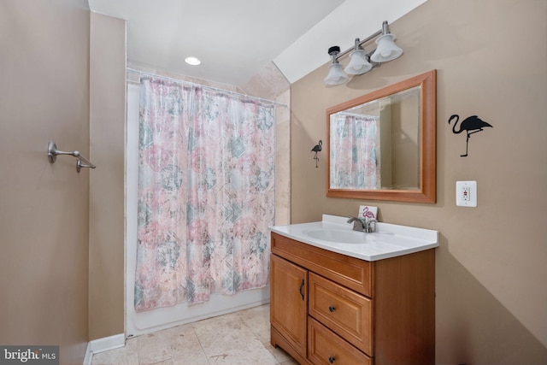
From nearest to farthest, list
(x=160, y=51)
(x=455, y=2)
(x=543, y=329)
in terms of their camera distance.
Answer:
1. (x=543, y=329)
2. (x=455, y=2)
3. (x=160, y=51)

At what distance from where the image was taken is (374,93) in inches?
64.9

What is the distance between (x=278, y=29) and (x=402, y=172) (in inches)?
55.3

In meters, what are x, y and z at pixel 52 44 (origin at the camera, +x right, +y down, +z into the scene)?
(-0.89, -0.56, 1.04)

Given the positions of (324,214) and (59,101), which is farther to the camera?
(324,214)

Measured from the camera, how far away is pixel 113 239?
1.80 meters

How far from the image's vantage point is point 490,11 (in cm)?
113

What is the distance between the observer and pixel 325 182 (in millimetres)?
2092

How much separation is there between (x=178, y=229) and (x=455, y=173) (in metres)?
1.84

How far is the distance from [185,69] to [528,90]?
256 cm

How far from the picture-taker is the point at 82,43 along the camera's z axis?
1532mm

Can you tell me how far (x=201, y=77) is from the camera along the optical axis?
2748 mm

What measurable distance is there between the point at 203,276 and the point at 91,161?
119 centimetres

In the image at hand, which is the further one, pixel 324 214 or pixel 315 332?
pixel 324 214

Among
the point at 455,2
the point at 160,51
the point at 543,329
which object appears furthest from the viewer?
the point at 160,51

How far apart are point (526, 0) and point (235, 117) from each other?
6.06 feet

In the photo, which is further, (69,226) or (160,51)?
(160,51)

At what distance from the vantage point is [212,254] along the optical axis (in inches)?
85.9

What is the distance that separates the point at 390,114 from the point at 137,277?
207cm

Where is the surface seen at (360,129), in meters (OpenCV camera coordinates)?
(0.60, -0.37, 1.79)

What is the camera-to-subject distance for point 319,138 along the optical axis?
2.17m

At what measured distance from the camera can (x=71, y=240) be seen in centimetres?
129

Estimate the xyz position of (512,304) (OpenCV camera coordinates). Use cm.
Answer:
(99, 51, 108)
